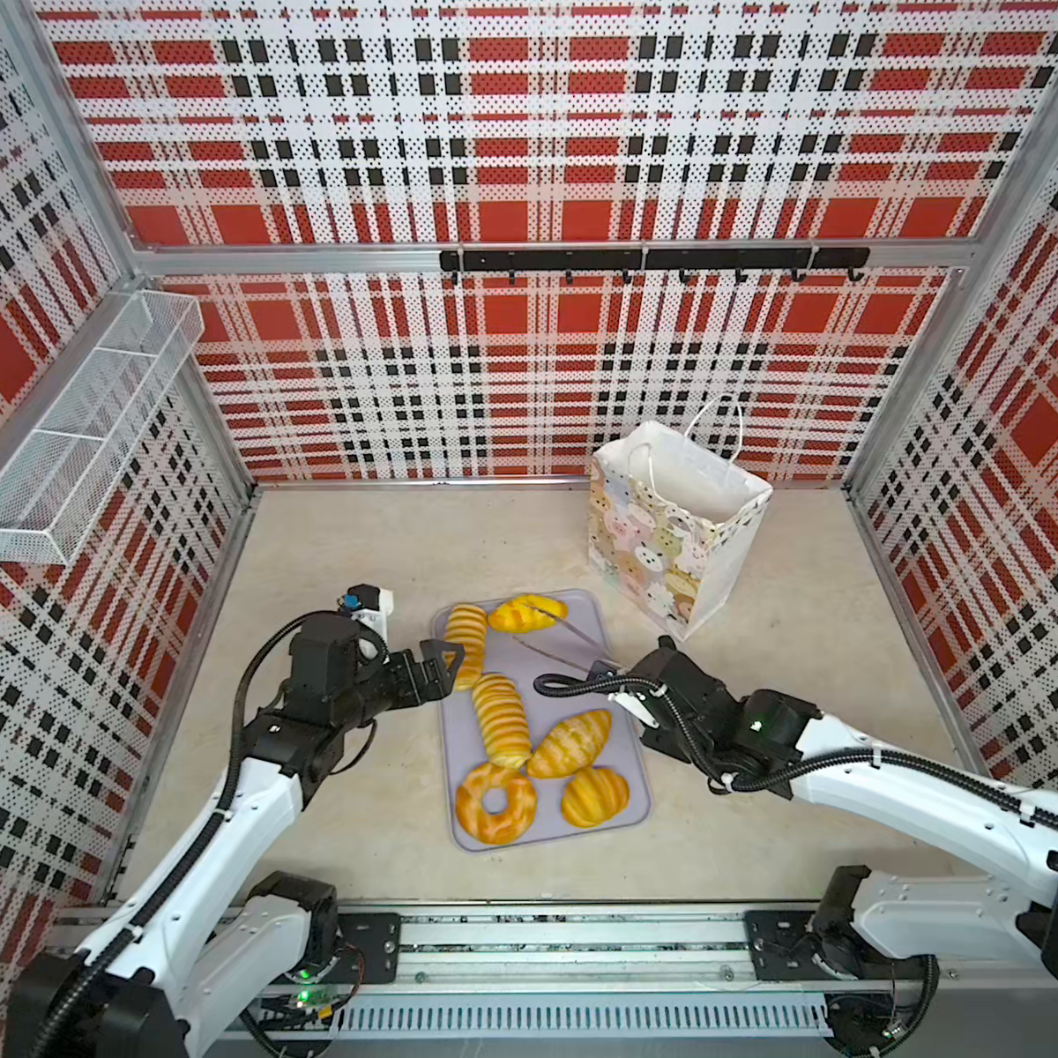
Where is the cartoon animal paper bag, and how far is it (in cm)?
(672, 512), 84.8 cm
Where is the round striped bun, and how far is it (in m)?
(594, 794), 0.821 m
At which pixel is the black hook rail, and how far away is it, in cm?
(567, 262), 90.0 cm
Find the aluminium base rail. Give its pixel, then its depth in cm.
(437, 973), 74.5 cm
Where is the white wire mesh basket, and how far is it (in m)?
(42, 504), 0.694 m
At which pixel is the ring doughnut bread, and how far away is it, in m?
(518, 791), 0.846 m
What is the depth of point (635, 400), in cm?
115.6
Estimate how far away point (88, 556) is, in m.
0.840
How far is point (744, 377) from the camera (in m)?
1.111
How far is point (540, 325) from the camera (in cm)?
103.2
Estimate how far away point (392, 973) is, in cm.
73.2
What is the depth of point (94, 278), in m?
0.858
